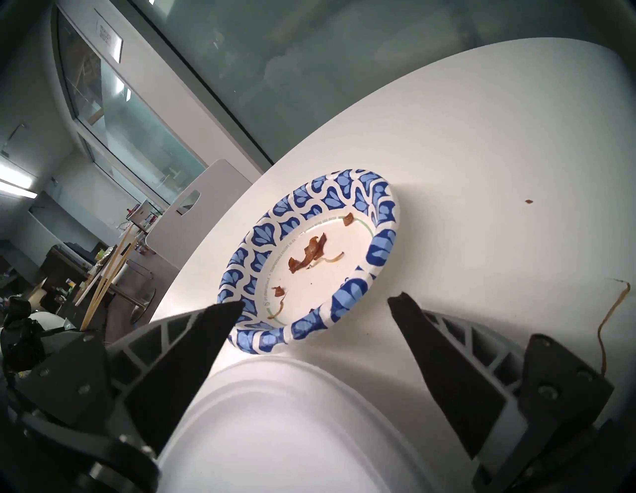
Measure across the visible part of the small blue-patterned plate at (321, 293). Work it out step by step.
Real span ≈ 16.6 cm
Edge pixels: (232, 343), (384, 179)
Span in pixels = √((384 − 232)² + (343 − 179)²) = 224 px
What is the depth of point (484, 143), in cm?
20.0
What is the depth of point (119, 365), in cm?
5.8
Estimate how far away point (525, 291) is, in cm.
11.4
